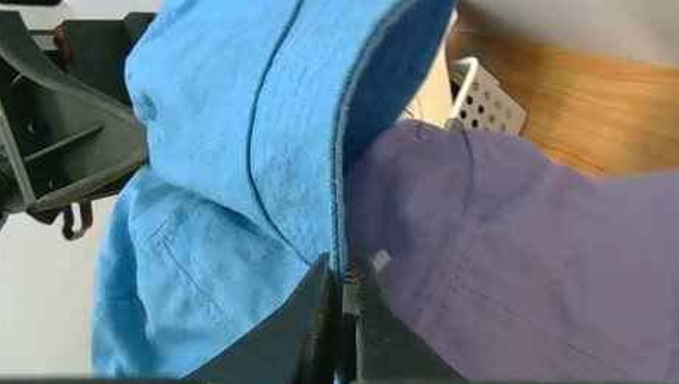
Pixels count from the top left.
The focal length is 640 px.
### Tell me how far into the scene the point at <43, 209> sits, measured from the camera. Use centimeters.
roughly 32.3 cm

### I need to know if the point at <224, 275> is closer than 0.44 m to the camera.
yes

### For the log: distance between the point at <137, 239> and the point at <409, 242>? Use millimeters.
roughly 87 mm

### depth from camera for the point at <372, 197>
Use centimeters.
roughly 20.4 cm

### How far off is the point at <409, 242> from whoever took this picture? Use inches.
roughly 7.6 in

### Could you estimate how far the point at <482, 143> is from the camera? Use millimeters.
roughly 222 mm

